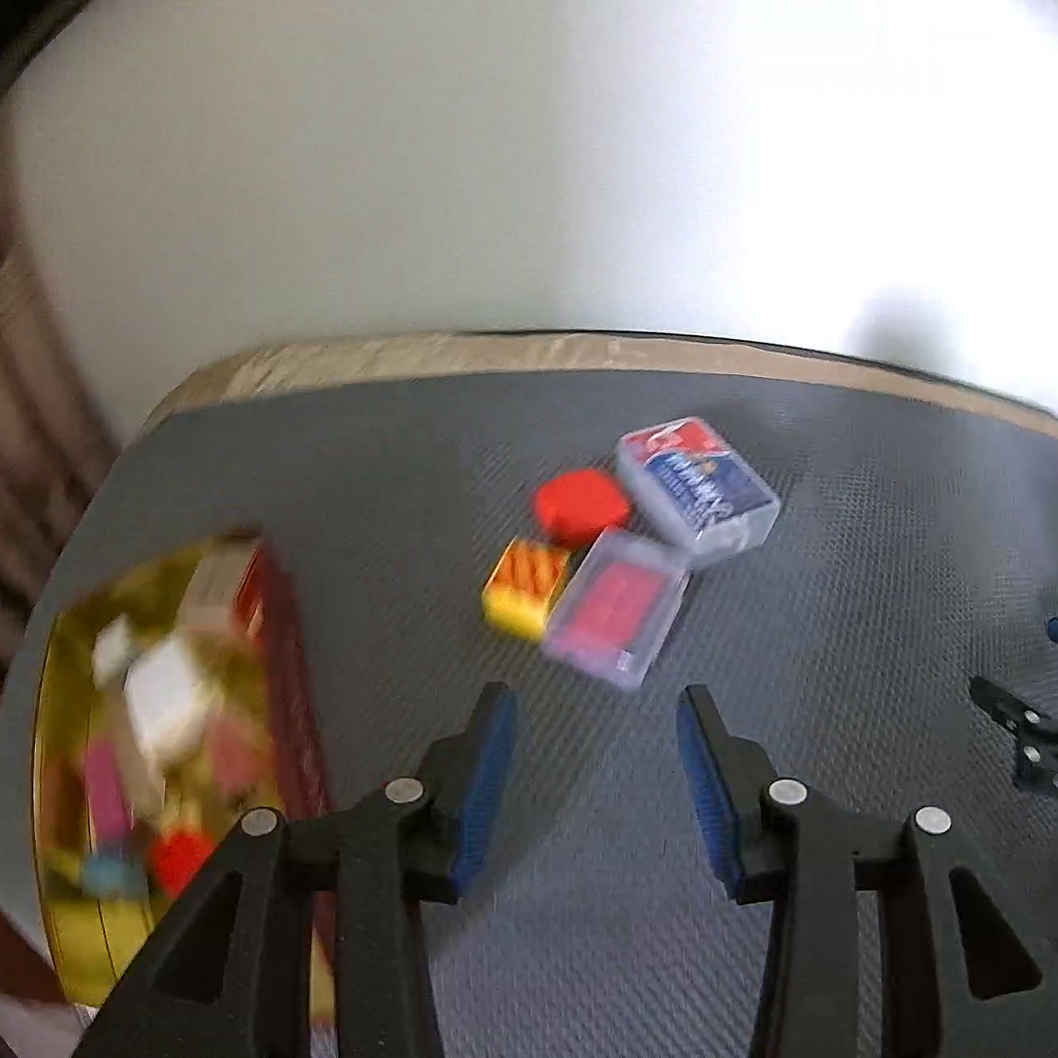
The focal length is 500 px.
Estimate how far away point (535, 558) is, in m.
0.248
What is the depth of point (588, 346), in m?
0.431
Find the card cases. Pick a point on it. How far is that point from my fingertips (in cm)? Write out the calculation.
Where the fingertips would meet: at (594, 691), depth ≈ 13.1 cm
Card cases: at (616, 607), depth ≈ 24.5 cm
Ahead = object depth − fingertip depth = 24.5 − 13.1 = 11.4 cm
Right of the fingertips ≈ 1.1 cm
Down from the fingertips ≈ -1.2 cm
Straight-line distance = √(ahead² + right² + down²) = √(11.4² + 1.1² + (-1.2)²) = 11.5 cm
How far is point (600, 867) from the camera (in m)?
0.189
